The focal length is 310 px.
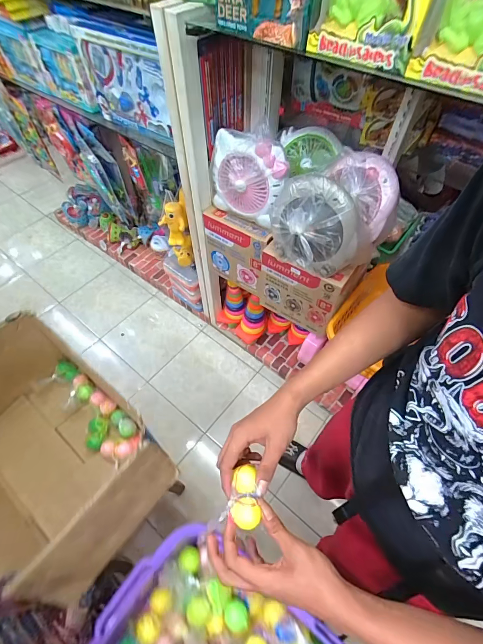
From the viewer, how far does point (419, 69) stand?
510 mm

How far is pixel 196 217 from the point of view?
1.103m

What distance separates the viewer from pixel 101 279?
6.091 ft

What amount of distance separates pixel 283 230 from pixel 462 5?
521mm

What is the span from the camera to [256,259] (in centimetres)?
108.4

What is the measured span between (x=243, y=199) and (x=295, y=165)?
222 millimetres

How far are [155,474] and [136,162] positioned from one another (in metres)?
1.215

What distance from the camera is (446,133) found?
3.080ft

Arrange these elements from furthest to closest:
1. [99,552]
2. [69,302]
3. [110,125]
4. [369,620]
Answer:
1. [69,302]
2. [110,125]
3. [99,552]
4. [369,620]

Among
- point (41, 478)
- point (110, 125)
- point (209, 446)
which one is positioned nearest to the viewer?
point (41, 478)

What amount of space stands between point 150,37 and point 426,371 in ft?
3.443

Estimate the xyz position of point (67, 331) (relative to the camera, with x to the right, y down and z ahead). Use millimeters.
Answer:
(-1018, 55, 1831)

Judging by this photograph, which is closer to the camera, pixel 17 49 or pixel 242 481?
pixel 242 481

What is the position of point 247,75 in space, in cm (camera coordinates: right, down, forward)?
(1.5, -67.9, 87.1)

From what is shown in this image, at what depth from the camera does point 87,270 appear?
206.6 centimetres

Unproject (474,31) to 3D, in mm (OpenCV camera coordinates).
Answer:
(339, -423, 464)

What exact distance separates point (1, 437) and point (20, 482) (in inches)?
5.08

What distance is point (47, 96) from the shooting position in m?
1.342

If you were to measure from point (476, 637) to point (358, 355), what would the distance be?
0.312 metres

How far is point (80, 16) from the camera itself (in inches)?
38.25

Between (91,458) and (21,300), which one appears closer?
(91,458)

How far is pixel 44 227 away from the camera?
2236 millimetres

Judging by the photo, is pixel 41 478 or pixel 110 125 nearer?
pixel 41 478
